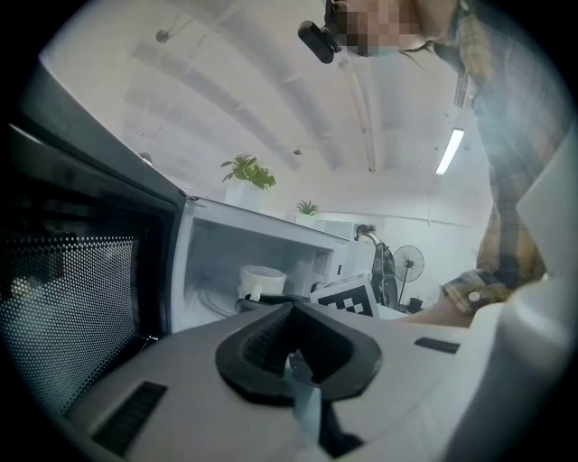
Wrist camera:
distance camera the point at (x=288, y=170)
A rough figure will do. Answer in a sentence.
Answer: The point at (x=288, y=170) has a depth from the camera of 4598 millimetres.
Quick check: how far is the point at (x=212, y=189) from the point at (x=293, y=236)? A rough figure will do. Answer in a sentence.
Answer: The point at (x=212, y=189) and the point at (x=293, y=236) are 6131 millimetres apart.
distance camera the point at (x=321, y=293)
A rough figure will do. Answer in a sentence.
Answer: The photo places the point at (x=321, y=293) at a depth of 132 millimetres.
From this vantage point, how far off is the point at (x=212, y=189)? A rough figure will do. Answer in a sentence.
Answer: The distance from the camera to the point at (x=212, y=189) comes out to 5079 millimetres.
